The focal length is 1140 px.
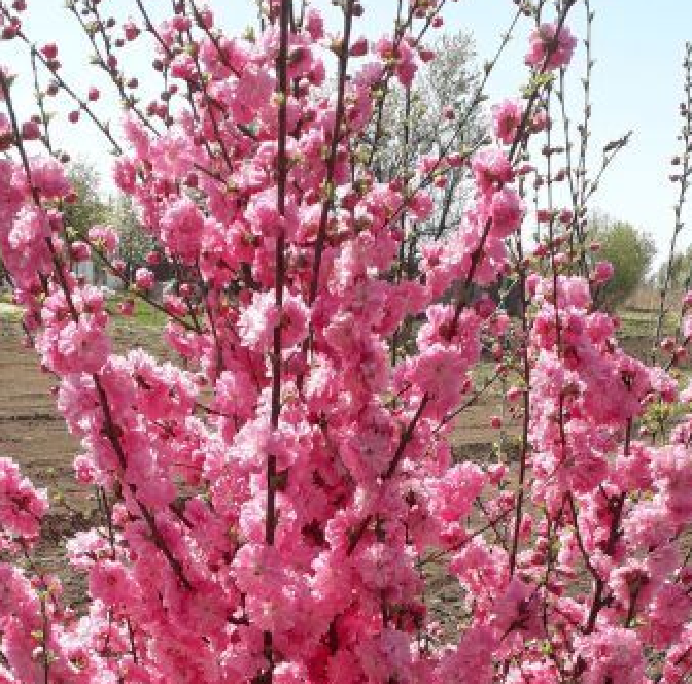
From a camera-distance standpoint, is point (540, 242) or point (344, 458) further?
point (540, 242)

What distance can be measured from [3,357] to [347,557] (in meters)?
18.0

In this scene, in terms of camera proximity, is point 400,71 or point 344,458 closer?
point 344,458

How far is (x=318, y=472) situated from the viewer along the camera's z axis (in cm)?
224

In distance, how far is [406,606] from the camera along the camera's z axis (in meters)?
2.18

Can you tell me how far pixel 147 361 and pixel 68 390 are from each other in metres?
0.39

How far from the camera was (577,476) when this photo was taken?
2393 millimetres

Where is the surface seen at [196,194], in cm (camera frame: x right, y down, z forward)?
(-39, -38, 299)

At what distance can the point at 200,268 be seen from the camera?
106 inches

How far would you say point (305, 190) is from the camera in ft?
8.45

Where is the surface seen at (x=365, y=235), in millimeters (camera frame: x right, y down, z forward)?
(36, -200, 2200)

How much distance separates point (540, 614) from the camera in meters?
2.39

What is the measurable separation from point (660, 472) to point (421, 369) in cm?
54

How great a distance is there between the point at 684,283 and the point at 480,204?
1943 mm

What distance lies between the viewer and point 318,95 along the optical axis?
9.34 ft

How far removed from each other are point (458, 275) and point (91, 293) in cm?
76

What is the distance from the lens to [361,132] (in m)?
2.77

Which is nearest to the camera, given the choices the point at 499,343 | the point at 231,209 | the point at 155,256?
the point at 231,209

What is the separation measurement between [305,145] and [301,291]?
0.31m

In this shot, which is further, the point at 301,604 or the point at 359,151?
the point at 359,151

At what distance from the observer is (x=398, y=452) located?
2.16 meters

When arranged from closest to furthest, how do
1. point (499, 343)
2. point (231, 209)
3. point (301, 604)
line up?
point (301, 604) → point (231, 209) → point (499, 343)

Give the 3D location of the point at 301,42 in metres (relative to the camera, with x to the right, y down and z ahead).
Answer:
(-0.09, -0.62, 2.43)
